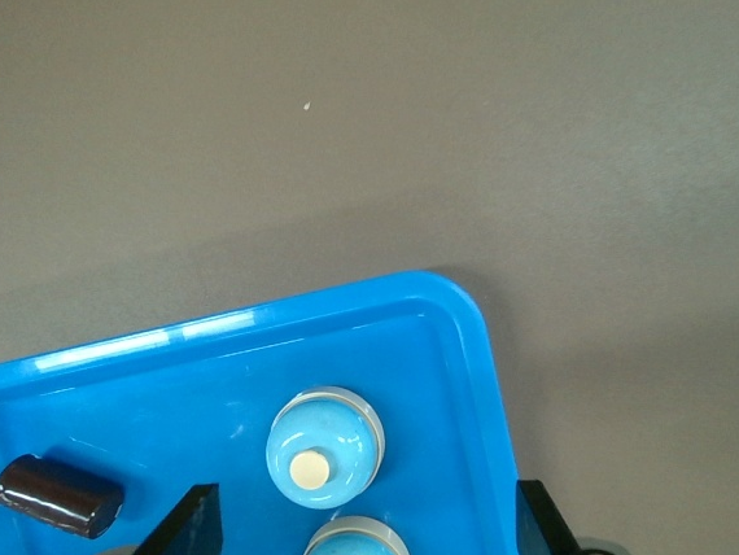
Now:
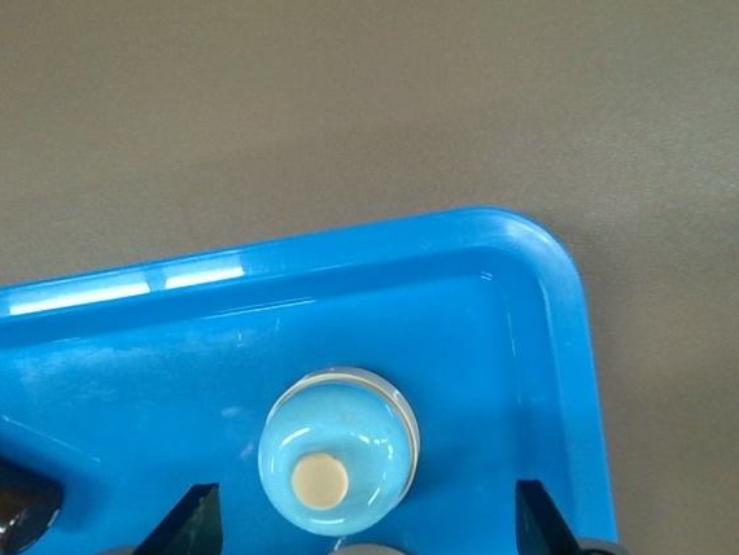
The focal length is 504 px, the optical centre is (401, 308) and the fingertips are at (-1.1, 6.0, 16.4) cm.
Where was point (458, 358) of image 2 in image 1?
[408, 374]
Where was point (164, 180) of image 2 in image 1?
[180, 257]
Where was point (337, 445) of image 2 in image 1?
[320, 444]
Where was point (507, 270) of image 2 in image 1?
[434, 313]
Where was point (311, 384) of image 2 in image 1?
[302, 401]
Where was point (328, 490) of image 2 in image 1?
[316, 477]
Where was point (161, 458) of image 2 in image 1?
[193, 461]
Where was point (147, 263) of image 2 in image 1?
[168, 325]
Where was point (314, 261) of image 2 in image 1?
[297, 315]
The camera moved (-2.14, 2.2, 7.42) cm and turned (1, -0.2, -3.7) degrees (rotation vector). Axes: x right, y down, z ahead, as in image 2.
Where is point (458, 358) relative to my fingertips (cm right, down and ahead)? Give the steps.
In image 1: (408, 374)
Lens distortion: small
With the camera's turn undone = (408, 374) rotated by (-1, 0.2, 3.7) degrees = (405, 383)
Disparity in x = 405 − 458 = -53 px
Pixels from centre = 405 − 401 = 4 px
Depth = (focal length × move right − pixels from centre × move ahead) / disparity = (504 × (-2.14) − 4 × 7.42) / (-53) = (-1078.56 − 29.68) / (-53) = -1108.24 / (-53) = 20.9 cm
Right of the camera = (x − centre x) × depth / focal length = (458 − 401) × 20.9 / 504 = 2.4 cm
Down from the camera = (y − centre y) × depth / focal length = (358 − 308) × 20.9 / 504 = 2.1 cm
From the fingertips = (right, down, depth) − fingertips = (2.4, 2.1, 20.9) − (-1.1, 6.0, 16.4) = (3.5, -3.9, 4.5) cm
Between the fingers? no
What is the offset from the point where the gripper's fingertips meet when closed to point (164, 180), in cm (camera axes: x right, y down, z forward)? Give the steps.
In image 1: (180, 257)
Lens distortion: small
With the camera's turn undone = (180, 257) rotated by (-1, 0.2, 3.7) degrees = (186, 252)
Disparity in y = 252 − 180 = 72 px
Pixels from centre = 252 − 308 = -56 px
Depth = (focal length × move down − pixels from centre × move ahead) / disparity = (504 × 2.2 − (-56) × 7.42) / 72 = (1108.8 − (-415.52)) / 72 = 1524.32 / 72 = 21.2 cm
Right of the camera = (x − centre x) × depth / focal length = (164 − 401) × 21.2 / 504 = -10.0 cm
Down from the camera = (y − centre y) × depth / focal length = (180 − 308) × 21.2 / 504 = -5.4 cm
From the fingertips = (right, down, depth) − fingertips = (-10.0, -5.4, 21.2) − (-1.1, 6.0, 16.4) = (-8.9, -11.4, 4.8) cm
Between the fingers? no
